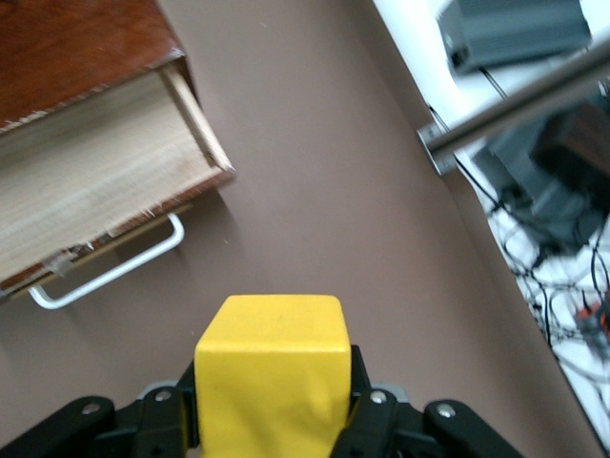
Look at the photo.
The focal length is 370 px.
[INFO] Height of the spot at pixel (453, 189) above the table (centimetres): 0.0
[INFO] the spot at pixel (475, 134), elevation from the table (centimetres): 12.3
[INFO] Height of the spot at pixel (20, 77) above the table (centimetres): 20.9
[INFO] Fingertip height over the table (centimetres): 41.1
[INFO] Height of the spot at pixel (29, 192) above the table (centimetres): 12.3
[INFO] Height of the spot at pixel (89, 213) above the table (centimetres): 12.2
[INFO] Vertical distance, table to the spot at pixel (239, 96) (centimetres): 0.0
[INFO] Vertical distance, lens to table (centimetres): 57.7
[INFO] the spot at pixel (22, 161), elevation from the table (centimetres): 12.4
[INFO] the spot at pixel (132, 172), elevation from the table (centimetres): 12.3
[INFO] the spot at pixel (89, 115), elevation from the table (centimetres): 12.7
